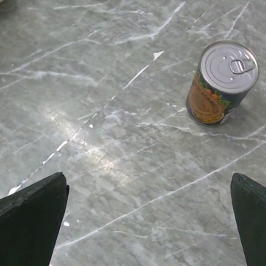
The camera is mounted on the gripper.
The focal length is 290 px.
Q: what sideways move puts the gripper in line with the can at (221, 81)?
[1] left: 8.0 centimetres
[2] right: 8.0 centimetres
A: 2
Q: How far should I advance the hand so its fingertips are level with the can at (221, 81)?
[1] 19.7 centimetres
[2] 9.0 centimetres
[3] 42.9 centimetres
[4] 4.1 centimetres
A: 1
